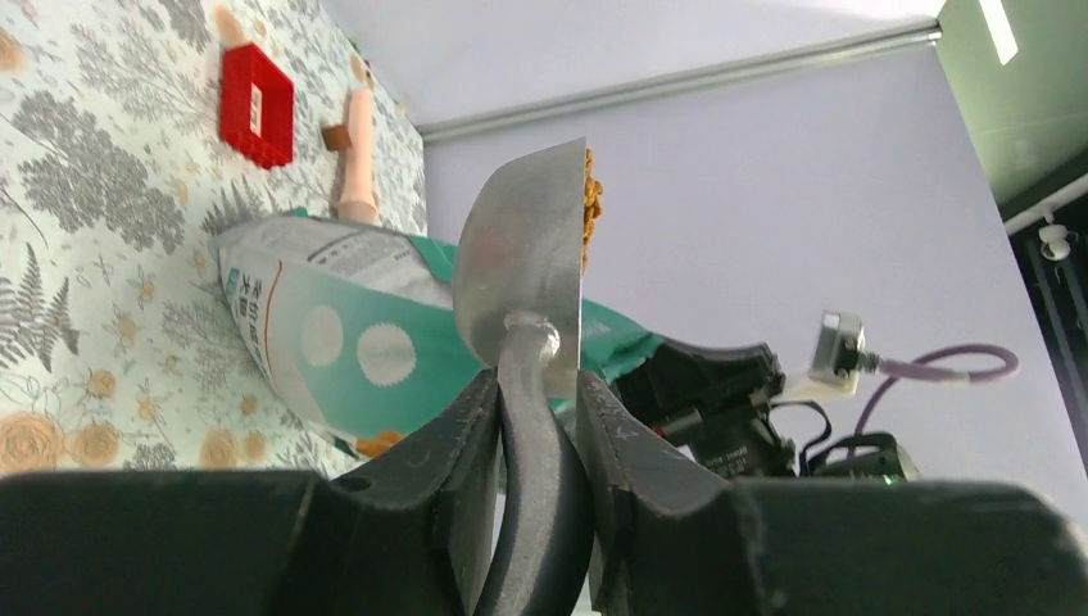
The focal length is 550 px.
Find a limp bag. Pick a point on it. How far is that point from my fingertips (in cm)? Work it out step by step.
Where the fingertips would meet: at (538, 383), depth: about 14.9 cm
Limp bag: at (334, 282), depth: about 38.9 cm
Forward = object depth - fingertip depth = 38.9 - 14.9 = 24.0 cm
Right of the fingertips: about -14.8 cm
Down from the fingertips: about -4.1 cm
Total distance = sqrt(forward^2 + right^2 + down^2) = sqrt(24.0^2 + (-14.8)^2 + (-4.1)^2) = 28.5 cm
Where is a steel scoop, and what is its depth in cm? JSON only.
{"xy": [518, 247], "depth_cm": 15.4}
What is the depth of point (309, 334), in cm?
39.4
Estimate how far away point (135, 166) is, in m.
0.410
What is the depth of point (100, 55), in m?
0.396
